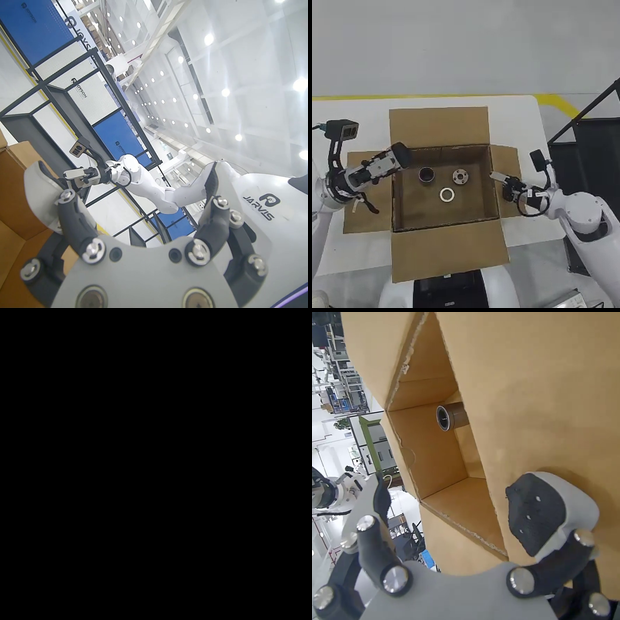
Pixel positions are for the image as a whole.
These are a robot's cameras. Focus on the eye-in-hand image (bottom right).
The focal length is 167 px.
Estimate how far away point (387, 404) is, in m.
0.340
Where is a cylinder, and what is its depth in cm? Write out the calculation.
Pixel: (449, 416)
Opposite edges: (448, 404), (455, 428)
Size in the image = √((455 - 448)² + (428 - 404)²) = 25 px
Real size ≈ 4.8 cm
Depth = focal length × real size / size in the image = 167 × 4.8 / 25 = 32.1 cm
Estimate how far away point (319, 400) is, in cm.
491.7
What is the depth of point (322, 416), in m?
5.018
